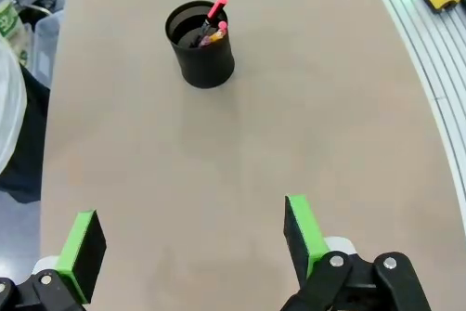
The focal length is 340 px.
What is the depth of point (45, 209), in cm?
47.2
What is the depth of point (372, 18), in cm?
48.8
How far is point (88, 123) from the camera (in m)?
0.517
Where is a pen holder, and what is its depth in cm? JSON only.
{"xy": [206, 65], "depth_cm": 44.2}
